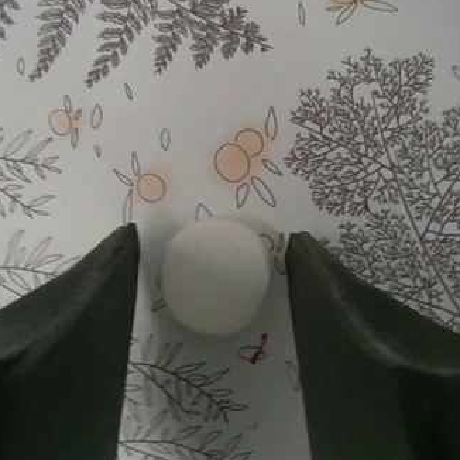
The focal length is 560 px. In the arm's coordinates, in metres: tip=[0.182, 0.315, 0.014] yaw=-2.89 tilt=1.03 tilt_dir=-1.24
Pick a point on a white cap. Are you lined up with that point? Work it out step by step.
White cap: at (215, 275)
Where the gripper would land if it went straight down: (213, 242)
Offset right in the image ≈ 0.001 m
Offset up in the image ≈ -0.008 m
Image right, in the arm's axes = (cos(yaw), sin(yaw)) = (cos(-2.89), sin(-2.89)) = (-0.969, -0.249)
Image up, in the arm's axes = (-sin(yaw), cos(yaw)) = (0.249, -0.969)
Move = offset right * image right + offset up * image up = 0.001 * (-0.969, -0.249) + (-0.008) * (0.249, -0.969) = (-0.003, 0.008) m
New position = tip + move = (0.182, 0.315) + (-0.003, 0.008) = (0.179, 0.323) m
Length of the move = sqrt((-0.003)^2 + 0.008^2) = 0.009 m
Lined up (within 0.02 m)? 0.009 < 0.02, so yes
